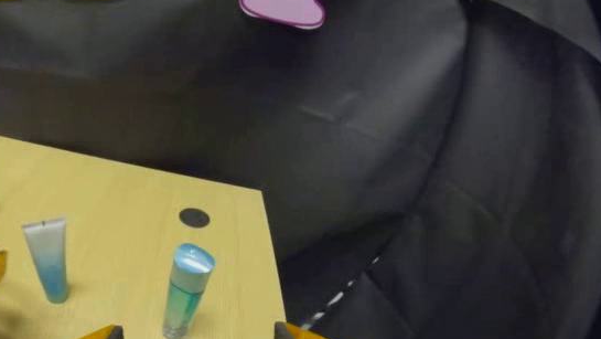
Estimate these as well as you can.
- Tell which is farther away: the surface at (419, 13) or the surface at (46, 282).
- the surface at (419, 13)
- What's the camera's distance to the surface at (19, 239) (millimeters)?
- about 407 mm
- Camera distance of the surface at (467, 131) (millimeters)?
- about 807 mm
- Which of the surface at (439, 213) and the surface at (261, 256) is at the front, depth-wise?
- the surface at (261, 256)
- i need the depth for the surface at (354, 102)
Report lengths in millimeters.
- about 771 mm
